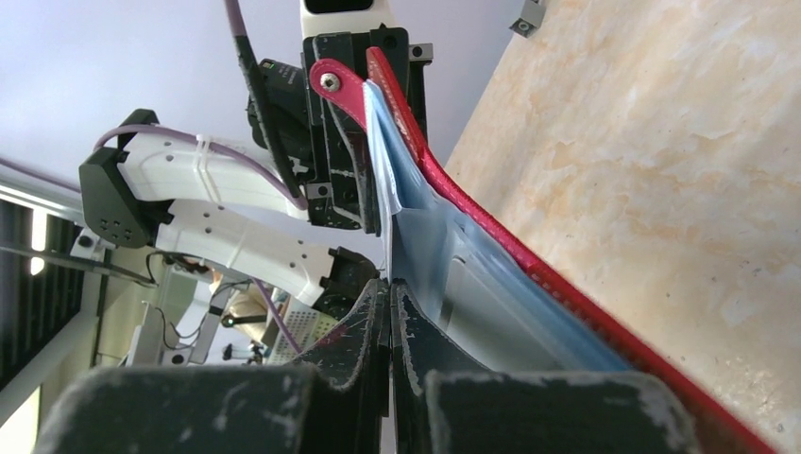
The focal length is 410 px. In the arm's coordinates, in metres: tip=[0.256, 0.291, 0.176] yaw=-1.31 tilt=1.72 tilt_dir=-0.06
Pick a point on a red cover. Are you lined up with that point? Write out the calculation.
Red cover: at (626, 344)
Where the gripper would land if lowered vertically: (713, 411)
Gap right in the picture ≈ 0.046 m (measured in the arm's xy plane; from this camera angle, the point appears left of the landing spot)
Gap up in the picture ≈ -0.055 m (measured in the arm's xy plane; from this camera angle, the point appears above the landing spot)
Picture right, in the arm's axes = (cos(yaw), sin(yaw)) = (cos(-1.31), sin(-1.31)) = (0.258, -0.966)
Picture up, in the arm's axes = (-sin(yaw), cos(yaw)) = (0.966, 0.258)
Move = gap right × picture right + gap up × picture up = 0.046 × (0.258, -0.966) + (-0.055) × (0.966, 0.258) = (-0.041, -0.059) m
New position = tip + move = (0.256, 0.291) + (-0.041, -0.059) = (0.215, 0.232) m
Length of the move = √((-0.041)² + (-0.059)²) = 0.072 m
Lined up (within 0.02 m)? 0.072 ≥ 0.02, so no
